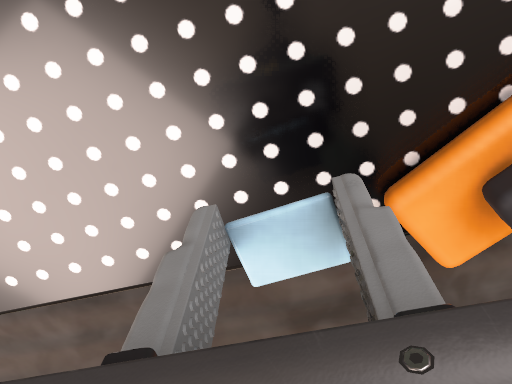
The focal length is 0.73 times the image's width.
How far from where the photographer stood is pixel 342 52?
172 millimetres

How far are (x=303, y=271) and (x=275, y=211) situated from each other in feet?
0.10

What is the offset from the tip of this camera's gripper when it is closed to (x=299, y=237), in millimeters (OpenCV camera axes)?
(8, 10, 0)

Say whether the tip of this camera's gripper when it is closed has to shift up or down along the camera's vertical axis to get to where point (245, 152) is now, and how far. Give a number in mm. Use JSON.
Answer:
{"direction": "up", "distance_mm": 28}

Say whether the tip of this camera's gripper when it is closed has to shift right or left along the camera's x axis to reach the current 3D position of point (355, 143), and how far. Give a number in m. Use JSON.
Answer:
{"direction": "right", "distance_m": 0.041}

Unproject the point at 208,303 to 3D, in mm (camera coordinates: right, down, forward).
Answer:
(-14, 34, 115)

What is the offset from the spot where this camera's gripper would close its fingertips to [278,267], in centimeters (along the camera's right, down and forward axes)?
(0.0, 2.4, 0.8)

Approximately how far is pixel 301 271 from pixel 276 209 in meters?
0.03

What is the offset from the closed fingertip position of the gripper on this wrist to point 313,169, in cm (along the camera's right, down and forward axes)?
(2.1, -2.0, 4.6)

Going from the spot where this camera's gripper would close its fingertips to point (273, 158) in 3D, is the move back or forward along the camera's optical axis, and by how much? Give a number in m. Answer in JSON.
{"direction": "forward", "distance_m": 0.044}

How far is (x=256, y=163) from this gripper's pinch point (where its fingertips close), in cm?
5.2

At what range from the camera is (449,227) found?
19.0 centimetres

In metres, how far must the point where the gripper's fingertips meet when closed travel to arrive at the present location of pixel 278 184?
0.05

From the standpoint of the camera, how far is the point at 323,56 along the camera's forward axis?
173 millimetres

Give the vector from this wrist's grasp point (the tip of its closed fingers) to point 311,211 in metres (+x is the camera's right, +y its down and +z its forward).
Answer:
(0.012, 0.000, -0.005)

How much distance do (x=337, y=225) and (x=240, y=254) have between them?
4.2 cm

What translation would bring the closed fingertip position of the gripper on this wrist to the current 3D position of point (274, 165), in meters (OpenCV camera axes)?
(0.001, -0.022, 0.046)

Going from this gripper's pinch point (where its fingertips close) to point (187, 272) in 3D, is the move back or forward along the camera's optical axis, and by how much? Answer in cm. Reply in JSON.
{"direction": "back", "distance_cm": 3.9}

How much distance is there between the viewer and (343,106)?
18.3 cm

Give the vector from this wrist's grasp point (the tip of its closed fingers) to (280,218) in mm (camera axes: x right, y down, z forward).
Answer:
(1, 2, -3)
